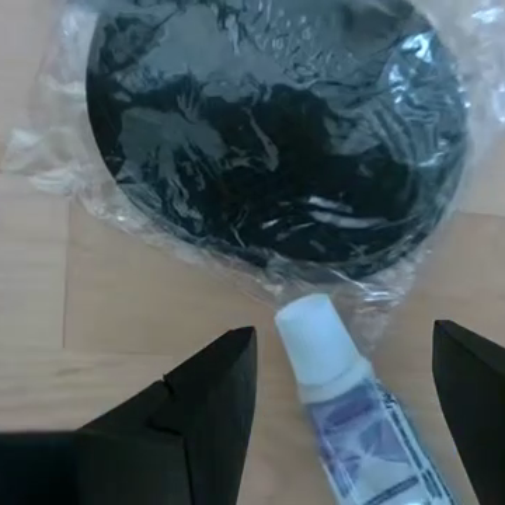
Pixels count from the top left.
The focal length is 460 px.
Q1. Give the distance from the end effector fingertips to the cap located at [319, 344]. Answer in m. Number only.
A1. 0.007

